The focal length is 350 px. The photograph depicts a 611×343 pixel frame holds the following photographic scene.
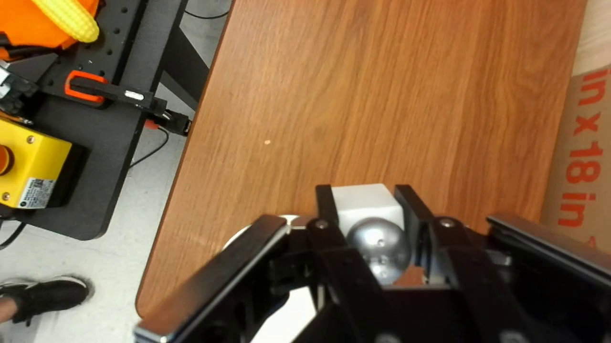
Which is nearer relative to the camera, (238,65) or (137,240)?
(238,65)

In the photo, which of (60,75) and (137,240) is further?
(137,240)

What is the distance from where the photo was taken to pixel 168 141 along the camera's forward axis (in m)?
1.045

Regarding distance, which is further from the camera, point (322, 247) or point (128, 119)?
point (128, 119)

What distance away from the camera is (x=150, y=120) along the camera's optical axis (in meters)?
0.414

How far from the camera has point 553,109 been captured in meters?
0.351

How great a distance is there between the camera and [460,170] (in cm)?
34.4

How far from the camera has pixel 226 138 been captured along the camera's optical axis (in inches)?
13.47

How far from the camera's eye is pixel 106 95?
0.355 metres

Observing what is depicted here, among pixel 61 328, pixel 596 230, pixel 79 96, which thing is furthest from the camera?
pixel 61 328

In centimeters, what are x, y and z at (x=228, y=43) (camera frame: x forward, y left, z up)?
(35.1, 7.9, 13.0)

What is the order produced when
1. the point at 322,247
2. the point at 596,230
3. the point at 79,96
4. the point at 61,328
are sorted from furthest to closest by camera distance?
1. the point at 61,328
2. the point at 79,96
3. the point at 596,230
4. the point at 322,247

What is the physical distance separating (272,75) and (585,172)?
0.311 metres

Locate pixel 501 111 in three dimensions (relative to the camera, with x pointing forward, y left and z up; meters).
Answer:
(0.350, -0.193, 0.062)

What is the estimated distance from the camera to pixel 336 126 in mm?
345

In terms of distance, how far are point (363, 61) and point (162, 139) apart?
85.4cm

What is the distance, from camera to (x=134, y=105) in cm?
38.7

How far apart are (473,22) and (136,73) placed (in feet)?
1.193

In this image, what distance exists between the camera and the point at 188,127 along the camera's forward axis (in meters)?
0.448

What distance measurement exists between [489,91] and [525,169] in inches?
3.35

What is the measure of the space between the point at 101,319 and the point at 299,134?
997 mm

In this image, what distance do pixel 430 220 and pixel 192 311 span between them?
90mm

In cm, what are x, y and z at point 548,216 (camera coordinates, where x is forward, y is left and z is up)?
(34.7, -23.9, -4.3)
